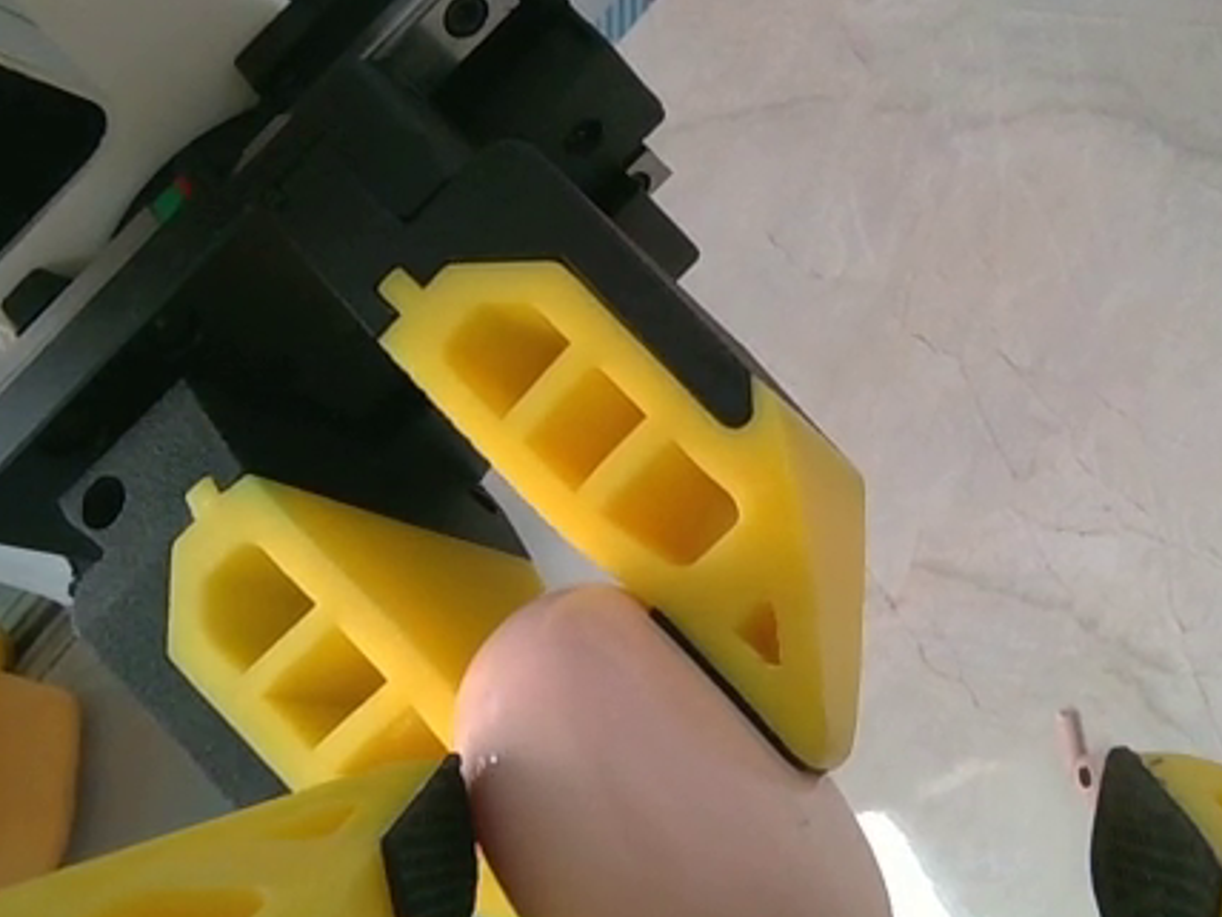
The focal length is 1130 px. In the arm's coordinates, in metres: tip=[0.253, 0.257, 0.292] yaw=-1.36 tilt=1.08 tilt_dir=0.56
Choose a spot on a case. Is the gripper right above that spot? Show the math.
Case: at (680, 861)
Spot straight below the gripper: (796, 818)
Error right in the picture: about -0.007 m
Error up in the picture: about -0.003 m
Picture right, in the arm's axes = (cos(yaw), sin(yaw)) = (cos(-1.36), sin(-1.36)) = (0.209, -0.978)
Picture up, in the arm's axes = (-sin(yaw), cos(yaw)) = (0.978, 0.209)
Move = error right * picture right + error up * picture up = -0.007 * (0.209, -0.978) + (-0.003) * (0.978, 0.209) = (-0.004, 0.006) m
Target = tip + move = (0.253, 0.257) + (-0.004, 0.006) = (0.249, 0.263) m
Length of the move = sqrt((-0.004)^2 + 0.006^2) = 0.007 m
Lined up (within 0.02 m)? 0.007 < 0.02, so yes
